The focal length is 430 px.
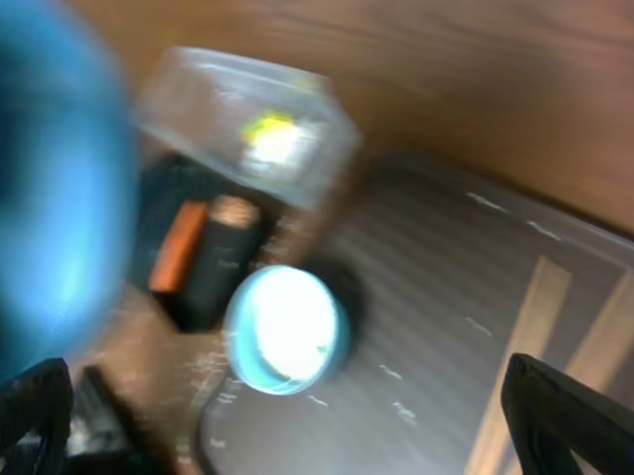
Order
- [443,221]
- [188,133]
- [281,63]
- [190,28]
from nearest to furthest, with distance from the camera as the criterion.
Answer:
[443,221] < [281,63] < [188,133] < [190,28]

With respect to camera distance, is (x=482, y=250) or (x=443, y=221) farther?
(x=443, y=221)

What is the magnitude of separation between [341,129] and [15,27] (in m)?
0.315

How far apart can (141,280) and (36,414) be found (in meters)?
0.597

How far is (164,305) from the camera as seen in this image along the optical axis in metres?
0.561

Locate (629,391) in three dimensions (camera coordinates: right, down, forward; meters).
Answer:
(0.207, 0.102, 0.296)

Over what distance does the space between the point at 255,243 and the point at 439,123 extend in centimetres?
25.2

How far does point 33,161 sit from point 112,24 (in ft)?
3.367

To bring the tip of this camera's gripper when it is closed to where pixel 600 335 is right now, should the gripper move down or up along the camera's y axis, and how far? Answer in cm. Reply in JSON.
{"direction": "down", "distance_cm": 3.5}

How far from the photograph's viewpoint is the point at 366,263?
43.8 cm

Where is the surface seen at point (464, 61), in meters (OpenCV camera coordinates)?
(0.154, -0.185, 0.458)

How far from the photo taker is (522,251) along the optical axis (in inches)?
14.24

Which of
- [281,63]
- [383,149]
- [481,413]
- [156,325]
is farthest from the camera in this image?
[281,63]

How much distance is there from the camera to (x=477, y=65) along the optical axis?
0.447 meters

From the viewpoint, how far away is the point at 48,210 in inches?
9.31

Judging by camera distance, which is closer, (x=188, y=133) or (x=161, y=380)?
(x=161, y=380)

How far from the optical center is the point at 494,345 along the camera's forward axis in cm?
35.0

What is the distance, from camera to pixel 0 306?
25.0cm

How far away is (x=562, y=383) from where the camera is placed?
0.265ft

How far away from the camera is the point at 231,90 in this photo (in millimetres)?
674

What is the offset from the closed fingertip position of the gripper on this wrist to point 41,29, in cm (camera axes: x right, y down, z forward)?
(-13.7, -14.3, 11.8)

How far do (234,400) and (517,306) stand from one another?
306 millimetres

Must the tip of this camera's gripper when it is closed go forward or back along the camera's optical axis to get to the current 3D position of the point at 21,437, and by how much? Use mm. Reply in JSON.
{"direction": "back", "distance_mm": 19}

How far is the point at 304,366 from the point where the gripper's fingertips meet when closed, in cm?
33.9

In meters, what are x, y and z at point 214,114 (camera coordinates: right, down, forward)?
(-0.166, -0.200, 0.684)

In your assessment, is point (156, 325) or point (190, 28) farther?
point (190, 28)

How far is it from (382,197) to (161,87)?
0.382 metres
